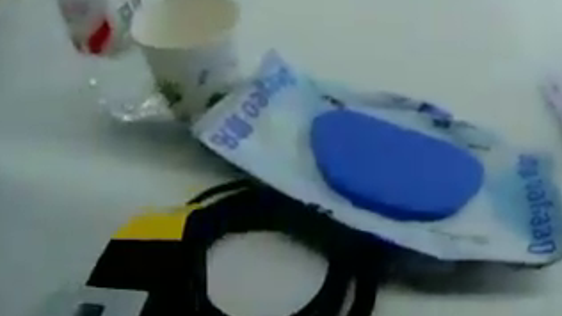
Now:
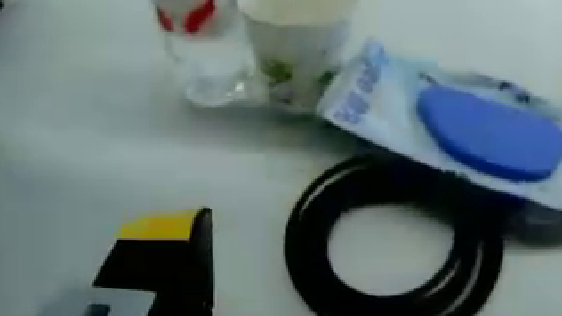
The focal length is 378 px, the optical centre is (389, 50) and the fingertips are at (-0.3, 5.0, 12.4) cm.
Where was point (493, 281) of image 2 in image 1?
out of view
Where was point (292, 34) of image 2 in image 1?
[170, 57]
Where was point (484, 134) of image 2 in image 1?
[376, 165]
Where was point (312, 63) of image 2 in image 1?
[193, 84]
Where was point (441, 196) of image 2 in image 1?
[313, 229]
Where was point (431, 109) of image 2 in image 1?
[321, 135]
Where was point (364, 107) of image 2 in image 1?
[247, 131]
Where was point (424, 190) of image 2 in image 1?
[297, 222]
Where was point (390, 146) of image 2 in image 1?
[260, 175]
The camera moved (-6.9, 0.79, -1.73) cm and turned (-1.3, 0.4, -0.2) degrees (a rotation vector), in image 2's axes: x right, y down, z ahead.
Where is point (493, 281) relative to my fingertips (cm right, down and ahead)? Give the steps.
Same point in image 1: out of view, so can't triangulate
Depth by eye: about 16.4 cm
Right of the camera: about 5.4 cm
Down from the camera: about 12.0 cm
From the fingertips = (right, down, depth) - fingertips = (5.4, 12.0, 16.4) - (-0.3, 5.0, 12.4) = (5.7, 7.0, 4.0) cm
Is that point where the fingertips would close? no
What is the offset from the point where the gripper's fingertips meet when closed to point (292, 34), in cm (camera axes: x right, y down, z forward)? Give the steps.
Same point in image 1: (170, 57)
Lens distortion: too large to triangulate
Depth by eye: about 19.8 cm
Right of the camera = (x - centre x) * depth / focal length = (292 - 389) * 19.8 / 378 = -5.1 cm
Down from the camera = (y - centre y) * depth / focal length = (34 - 50) * 19.8 / 378 = -0.8 cm
From the fingertips = (right, down, depth) - fingertips = (-5.1, -0.8, 19.8) - (-0.3, 5.0, 12.4) = (-4.8, -5.8, 7.4) cm
Is that point where the fingertips would close? no
